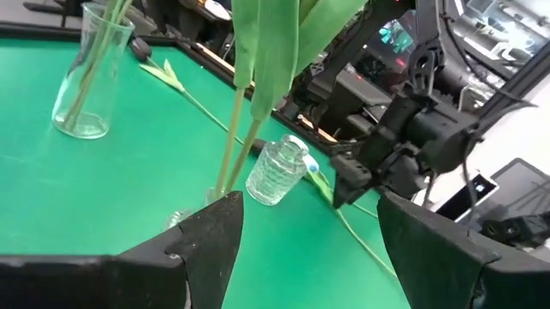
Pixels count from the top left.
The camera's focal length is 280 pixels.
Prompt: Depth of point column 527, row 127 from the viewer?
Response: Roughly 2.213 m from the viewpoint.

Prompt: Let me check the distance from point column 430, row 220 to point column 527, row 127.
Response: They're about 2.909 m apart.

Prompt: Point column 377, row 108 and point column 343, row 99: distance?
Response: roughly 0.254 m

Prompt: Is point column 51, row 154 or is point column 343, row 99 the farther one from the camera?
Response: Point column 343, row 99 is farther.

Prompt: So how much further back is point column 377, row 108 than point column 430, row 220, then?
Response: Something like 1.085 m.

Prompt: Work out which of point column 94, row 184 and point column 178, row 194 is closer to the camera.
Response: Point column 94, row 184, it seems.

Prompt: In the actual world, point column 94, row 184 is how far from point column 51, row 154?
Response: About 0.059 m apart.

